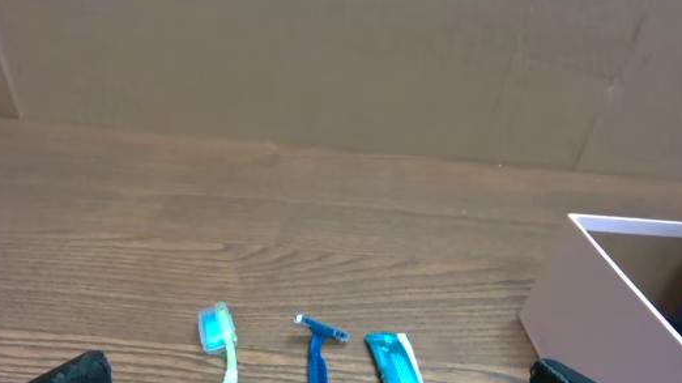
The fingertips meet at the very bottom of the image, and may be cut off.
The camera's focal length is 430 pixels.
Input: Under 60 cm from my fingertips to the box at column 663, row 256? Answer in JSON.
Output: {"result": true}
